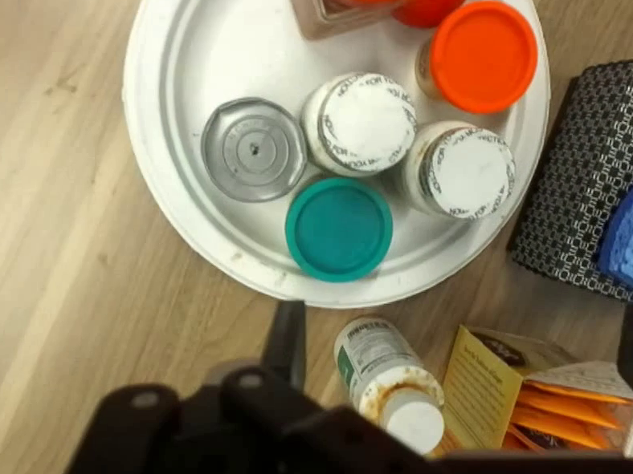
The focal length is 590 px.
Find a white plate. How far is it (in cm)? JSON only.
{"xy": [218, 49], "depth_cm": 29.8}
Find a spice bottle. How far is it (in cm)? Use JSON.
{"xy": [396, 394], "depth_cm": 26.4}
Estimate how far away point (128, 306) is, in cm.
31.7
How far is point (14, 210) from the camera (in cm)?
29.8
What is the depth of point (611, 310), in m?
0.373
